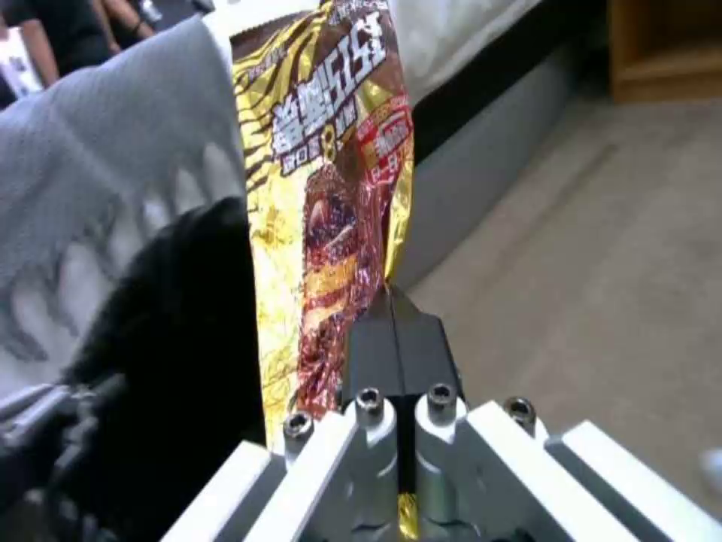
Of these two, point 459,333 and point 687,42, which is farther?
point 687,42

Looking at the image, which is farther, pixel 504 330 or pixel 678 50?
pixel 678 50

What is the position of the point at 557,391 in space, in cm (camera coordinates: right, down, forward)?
(29.3, 14.0, 55.4)

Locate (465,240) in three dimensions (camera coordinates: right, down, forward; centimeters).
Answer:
(26.1, -5.0, 93.3)

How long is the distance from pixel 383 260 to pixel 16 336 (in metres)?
0.558

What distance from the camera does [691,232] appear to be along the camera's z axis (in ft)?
2.177

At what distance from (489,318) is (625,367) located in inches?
8.95

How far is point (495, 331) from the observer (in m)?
0.685

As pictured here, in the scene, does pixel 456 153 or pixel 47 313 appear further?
pixel 456 153

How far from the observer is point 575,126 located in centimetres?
112.5

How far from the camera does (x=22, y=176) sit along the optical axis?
472mm

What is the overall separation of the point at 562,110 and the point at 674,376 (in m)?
0.844

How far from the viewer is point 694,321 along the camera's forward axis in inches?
21.51

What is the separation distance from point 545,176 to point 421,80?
1.485ft

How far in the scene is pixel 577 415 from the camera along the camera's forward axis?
518 millimetres

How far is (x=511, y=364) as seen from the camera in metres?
0.621

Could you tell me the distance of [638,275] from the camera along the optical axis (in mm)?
643
